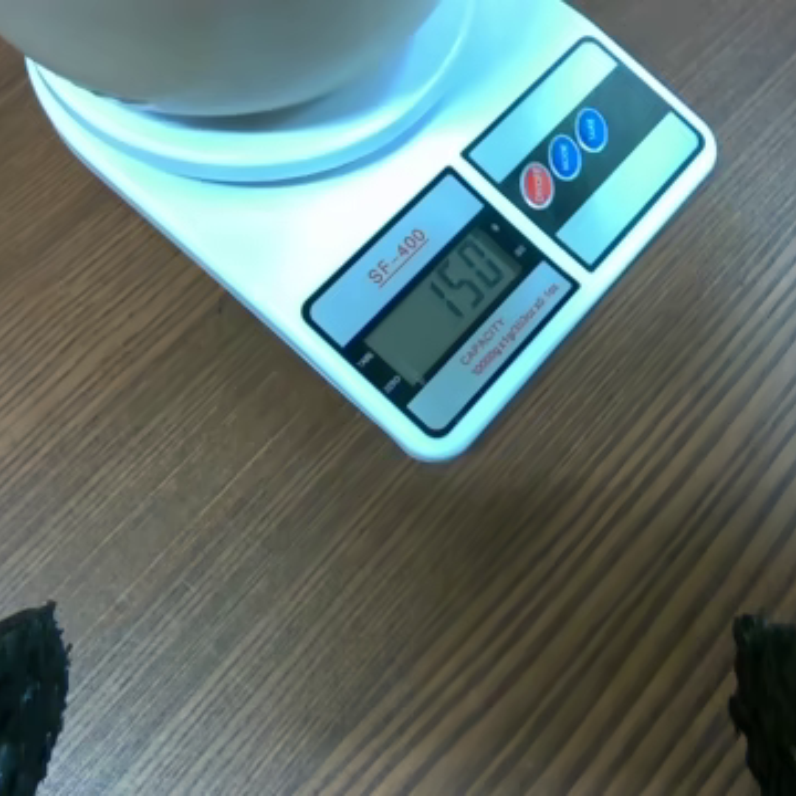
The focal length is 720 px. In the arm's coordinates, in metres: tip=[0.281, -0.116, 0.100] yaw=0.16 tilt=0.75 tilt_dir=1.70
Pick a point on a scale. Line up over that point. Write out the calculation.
Scale: pixel (421, 213)
Where the gripper would land: (399, 634)
Gap right in the picture ≈ 0.004 m
Gap up in the picture ≈ 0.122 m
Picture right, in the arm's axes = (cos(yaw), sin(yaw)) = (cos(0.16), sin(0.16)) = (0.987, 0.159)
Picture up, in the arm's axes = (-sin(yaw), cos(yaw)) = (-0.159, 0.987)
Move = gap right * picture right + gap up * picture up = 0.004 * (0.987, 0.159) + 0.122 * (-0.159, 0.987) = (-0.015, 0.121) m
Target = tip + move = (0.281, -0.116) + (-0.015, 0.121) = (0.266, 0.005) m
Length of the move = sqrt((-0.015)^2 + 0.121^2) = 0.122 m
Lined up to begin with (within 0.02 m)? 0.122 >= 0.02, so no
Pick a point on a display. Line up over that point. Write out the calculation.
Display: pixel (469, 277)
Where the gripper would land: (399, 634)
Gap right in the picture ≈ 0.020 m
Gap up in the picture ≈ 0.102 m
Picture right, in the arm's axes = (cos(yaw), sin(yaw)) = (cos(0.16), sin(0.16)) = (0.987, 0.159)
Picture up, in the arm's axes = (-sin(yaw), cos(yaw)) = (-0.159, 0.987)
Move = gap right * picture right + gap up * picture up = 0.020 * (0.987, 0.159) + 0.102 * (-0.159, 0.987) = (0.004, 0.104) m
Target = tip + move = (0.281, -0.116) + (0.004, 0.104) = (0.285, -0.012) m
Length of the move = sqrt(0.004^2 + 0.104^2) = 0.104 m
Lined up to begin with (within 0.02 m)? 0.104 >= 0.02, so no
